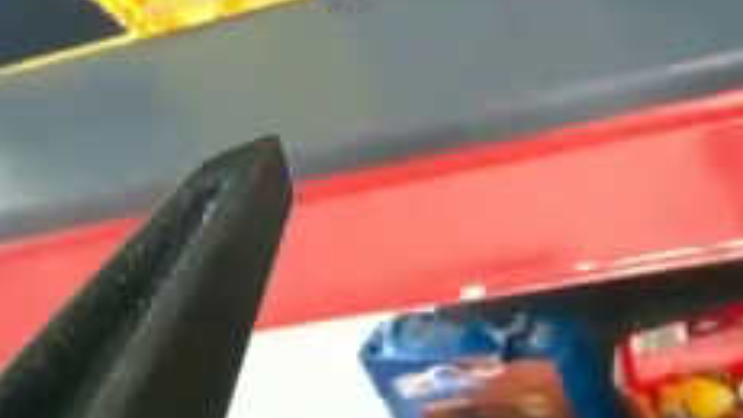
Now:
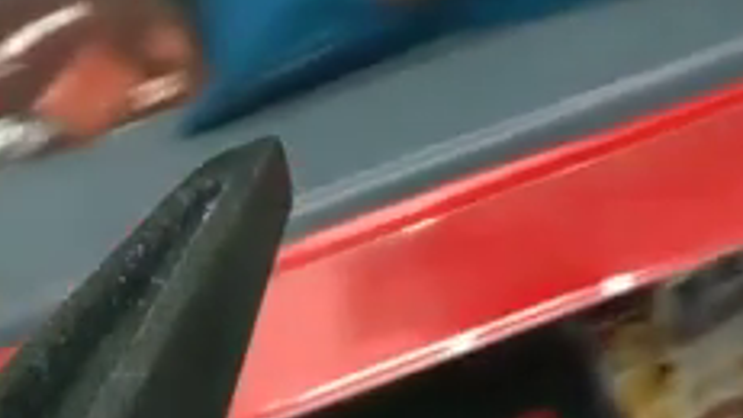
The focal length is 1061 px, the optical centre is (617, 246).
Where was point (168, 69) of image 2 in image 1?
out of view
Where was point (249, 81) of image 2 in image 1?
out of view
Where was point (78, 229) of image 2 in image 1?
[488, 48]
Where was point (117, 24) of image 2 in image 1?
out of view
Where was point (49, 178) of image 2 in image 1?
out of view
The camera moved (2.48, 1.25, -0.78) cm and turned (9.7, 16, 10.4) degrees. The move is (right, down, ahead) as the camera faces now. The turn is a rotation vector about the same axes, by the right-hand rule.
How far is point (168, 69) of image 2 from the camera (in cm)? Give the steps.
Same point in image 1: out of view, so can't triangulate
Depth ≈ 30.5 cm
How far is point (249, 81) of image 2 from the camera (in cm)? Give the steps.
Same point in image 1: out of view, so can't triangulate
Depth ≈ 28.8 cm
